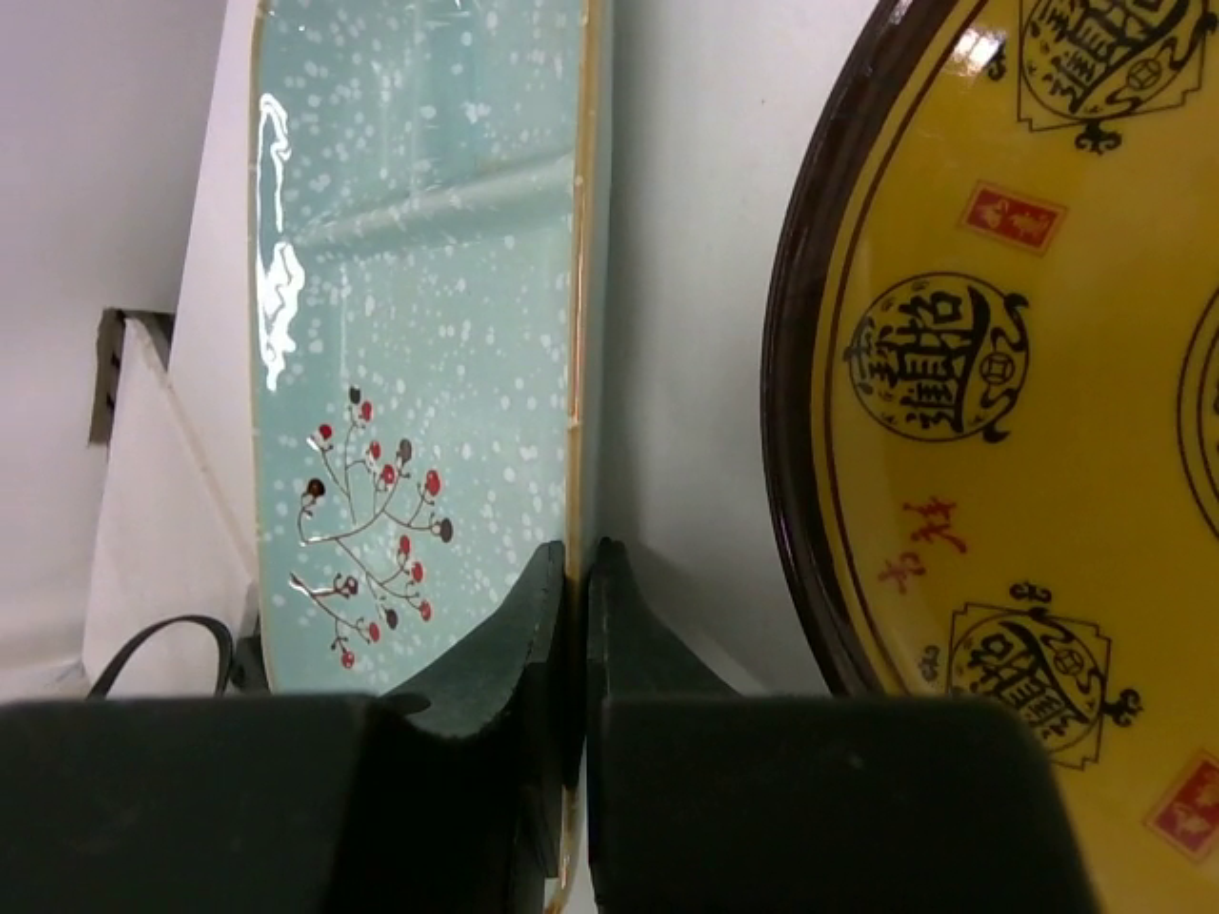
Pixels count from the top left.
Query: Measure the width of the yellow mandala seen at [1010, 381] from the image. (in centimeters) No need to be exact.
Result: ~2 cm
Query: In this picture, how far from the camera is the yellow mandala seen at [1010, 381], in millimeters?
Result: ~94 mm
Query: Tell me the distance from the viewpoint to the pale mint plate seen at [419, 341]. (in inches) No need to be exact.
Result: ~7 in
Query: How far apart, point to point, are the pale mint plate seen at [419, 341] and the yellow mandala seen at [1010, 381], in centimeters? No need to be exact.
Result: ~13 cm
